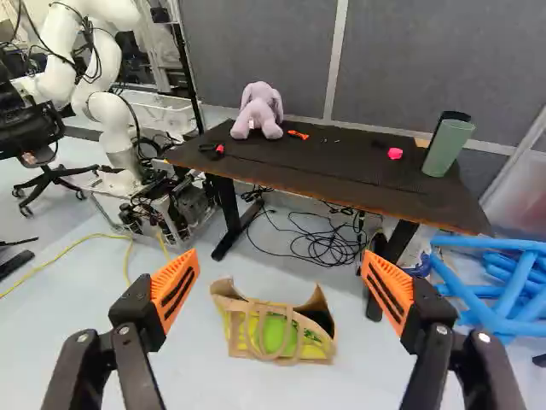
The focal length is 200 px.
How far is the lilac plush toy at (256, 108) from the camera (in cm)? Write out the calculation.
Actual size ~ 19.7 cm
Endpoints: (256, 82), (256, 127)
Size in the image = 127 - 82 = 45 px
Depth = focal length * actual size / size in the image = 200 * 19.7 / 45 = 87.6 cm
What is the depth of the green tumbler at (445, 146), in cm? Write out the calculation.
Actual size ~ 8.3 cm
Endpoints: (434, 140), (458, 154)
Size in the image = sqrt((458 - 434)**2 + (154 - 140)**2) = 28 px
Depth = focal length * actual size / size in the image = 200 * 8.3 / 28 = 59.3 cm
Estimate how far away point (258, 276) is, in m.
1.145
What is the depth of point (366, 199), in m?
0.615
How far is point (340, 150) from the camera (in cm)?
85.5
